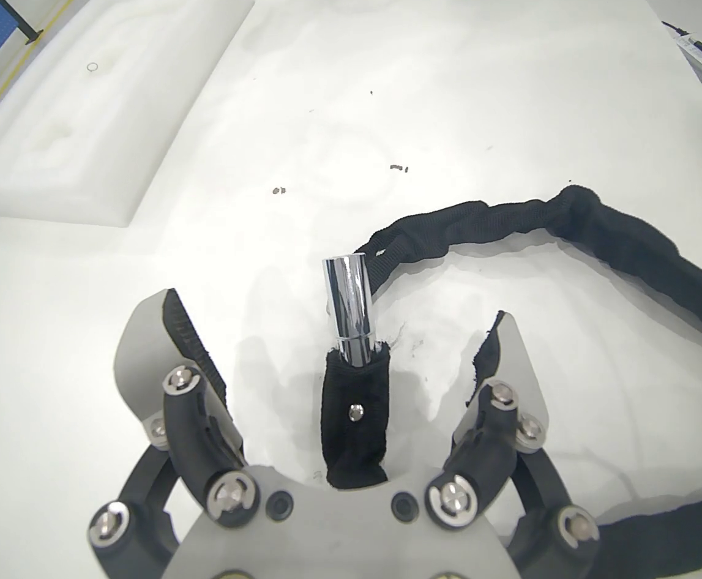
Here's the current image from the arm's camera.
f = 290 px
[request] What's the as-the-crow-flies distance from the lock at 352,333 to the surface at 601,94?
[reply] 233 millimeters
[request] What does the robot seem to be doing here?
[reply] Reaching to grasp a fabric-covered chain lock
[request] Would the surface at 468,396 be more than 200 millimeters from the camera in this shot? Yes or no?
[reply] No.
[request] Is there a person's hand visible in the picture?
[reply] No, there isn't a hand in view.
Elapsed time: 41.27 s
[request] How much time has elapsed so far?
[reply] So far, 41.27 s has elapsed.
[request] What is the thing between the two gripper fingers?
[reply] A shiny metal cylinder with a black fabric sleeve
[request] Estimate depth: the lock at 352,333.
[reply] About 112 millimeters from the camera.
[request] Based on this photo, what's the distance between the surface at 414,144 and the surface at 65,127?
[reply] It comes to 287 millimeters.
